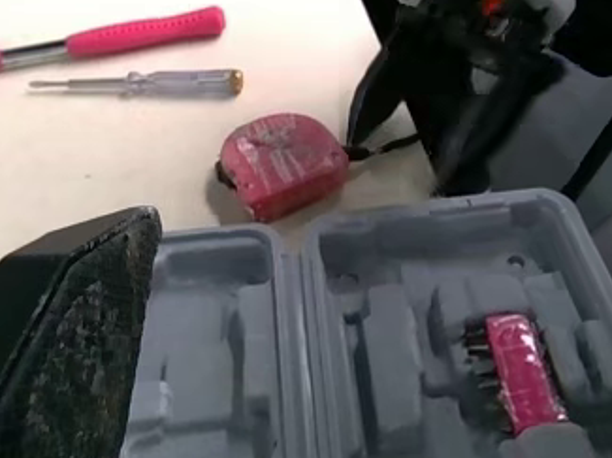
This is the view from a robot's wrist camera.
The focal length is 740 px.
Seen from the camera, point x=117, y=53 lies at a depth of 464 mm.
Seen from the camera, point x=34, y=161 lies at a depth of 401 mm.
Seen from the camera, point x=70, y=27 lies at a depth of 489 mm.
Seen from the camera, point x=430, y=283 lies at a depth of 298 mm.
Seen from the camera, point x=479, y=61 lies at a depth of 311 mm.
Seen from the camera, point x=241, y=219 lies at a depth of 353 mm.
